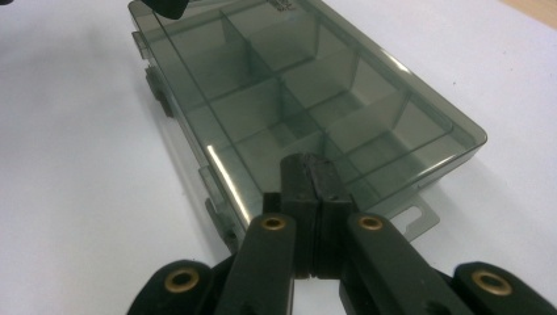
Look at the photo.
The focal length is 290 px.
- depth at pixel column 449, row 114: 15.8 cm.
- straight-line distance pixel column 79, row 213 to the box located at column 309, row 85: 17.2 cm.
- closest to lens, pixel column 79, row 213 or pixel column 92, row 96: Pixel column 79, row 213.
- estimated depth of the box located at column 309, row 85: 19.8 cm.
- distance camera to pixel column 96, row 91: 23.9 cm.
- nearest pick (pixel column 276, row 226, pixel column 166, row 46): Pixel column 276, row 226.
